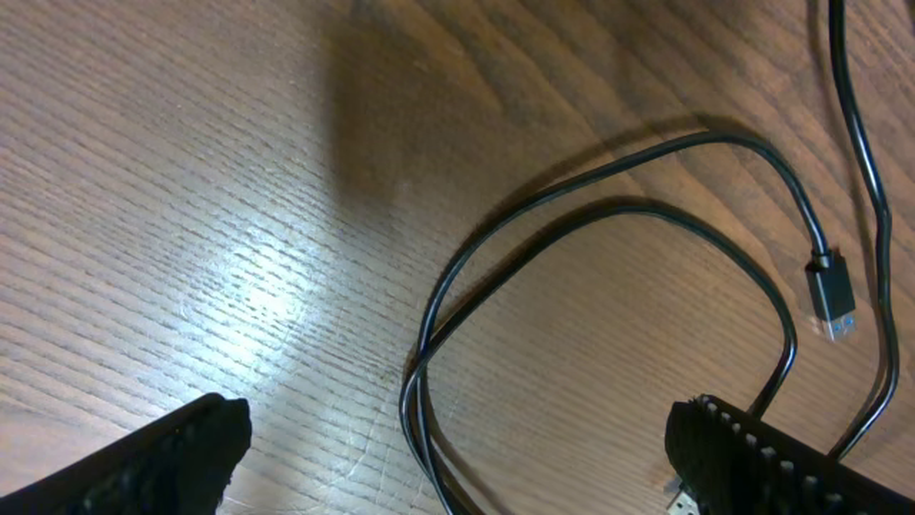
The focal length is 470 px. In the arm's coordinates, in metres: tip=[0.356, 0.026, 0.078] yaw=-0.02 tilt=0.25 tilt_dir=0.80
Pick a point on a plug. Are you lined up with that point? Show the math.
Plug: pixel (827, 269)
Going straight down, the gripper lands at: (418, 283)
Error right in the image ≈ 0.176 m
Error up in the image ≈ 0.001 m
Image right, in the arm's axes = (cos(yaw), sin(yaw)) = (cos(-0.02), sin(-0.02)) = (1.000, -0.020)
Image up, in the arm's axes = (-sin(yaw), cos(yaw)) = (0.020, 1.000)
Move = error right × image right + error up × image up = 0.176 × (1.000, -0.020) + 0.001 × (0.020, 1.000) = (0.176, -0.003) m
Target = tip + move = (0.356, 0.026) + (0.176, -0.003) = (0.532, 0.023) m
Length of the move = √(0.176² + (-0.003)²) = 0.176 m
Lined up (within 0.02 m)? 0.176 ≥ 0.02, so no
